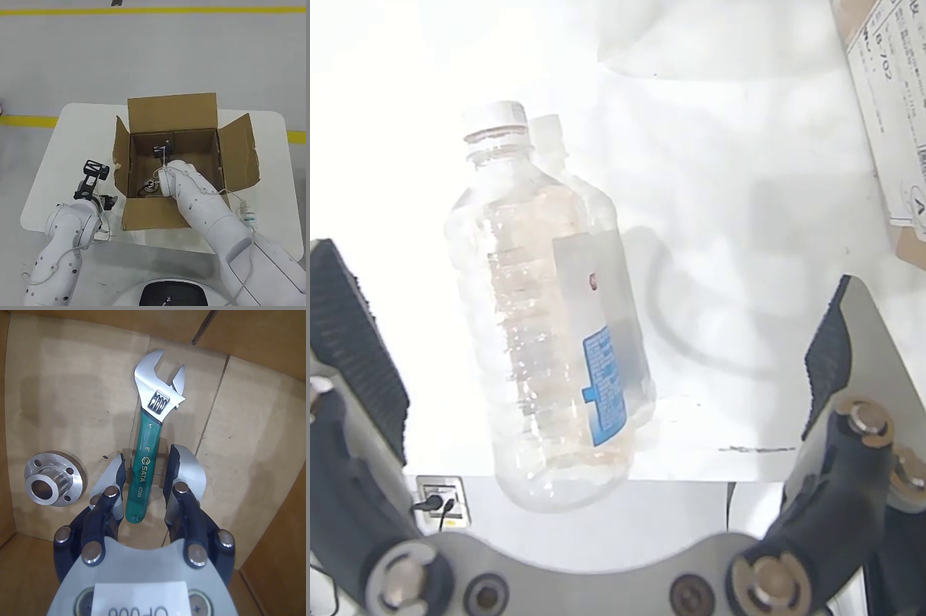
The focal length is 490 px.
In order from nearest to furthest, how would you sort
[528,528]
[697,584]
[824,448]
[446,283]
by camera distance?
[697,584] < [824,448] < [446,283] < [528,528]

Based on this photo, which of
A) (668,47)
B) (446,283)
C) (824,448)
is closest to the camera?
(824,448)

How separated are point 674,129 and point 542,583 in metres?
0.214

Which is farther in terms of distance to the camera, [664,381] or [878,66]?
[664,381]

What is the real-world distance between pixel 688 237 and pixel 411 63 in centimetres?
18.6

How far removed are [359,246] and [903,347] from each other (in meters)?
0.304

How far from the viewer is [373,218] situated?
11.11 inches

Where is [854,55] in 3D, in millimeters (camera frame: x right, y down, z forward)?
(103, -109, 202)

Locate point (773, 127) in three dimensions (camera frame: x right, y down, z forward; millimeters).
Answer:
(74, -85, 225)

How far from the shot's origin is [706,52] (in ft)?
0.737

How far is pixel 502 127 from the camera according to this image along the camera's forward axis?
0.171 m

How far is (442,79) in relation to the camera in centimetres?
25.5

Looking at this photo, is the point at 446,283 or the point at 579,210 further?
the point at 446,283

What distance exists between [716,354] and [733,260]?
49 millimetres

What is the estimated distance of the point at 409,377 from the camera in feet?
0.972

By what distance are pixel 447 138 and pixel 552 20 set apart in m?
0.087

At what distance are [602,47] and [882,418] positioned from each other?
0.714 feet

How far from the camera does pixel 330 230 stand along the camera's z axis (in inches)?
11.45

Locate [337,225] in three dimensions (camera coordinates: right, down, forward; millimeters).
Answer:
(-176, -51, 289)

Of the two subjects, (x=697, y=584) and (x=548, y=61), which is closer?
(x=697, y=584)

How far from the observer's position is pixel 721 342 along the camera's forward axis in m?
0.251

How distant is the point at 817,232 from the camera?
0.230 m

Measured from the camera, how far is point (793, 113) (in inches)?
8.73
